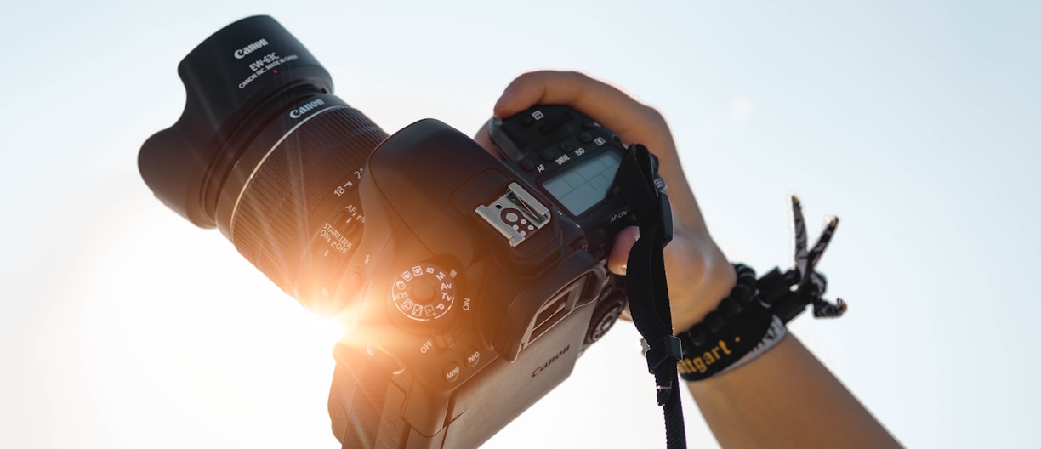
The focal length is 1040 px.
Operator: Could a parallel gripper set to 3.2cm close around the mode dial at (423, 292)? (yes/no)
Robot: yes
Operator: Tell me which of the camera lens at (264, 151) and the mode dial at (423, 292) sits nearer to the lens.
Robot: the mode dial
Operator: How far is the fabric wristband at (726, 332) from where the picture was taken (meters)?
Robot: 0.460m
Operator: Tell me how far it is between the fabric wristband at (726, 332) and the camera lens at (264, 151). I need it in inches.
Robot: 8.4in
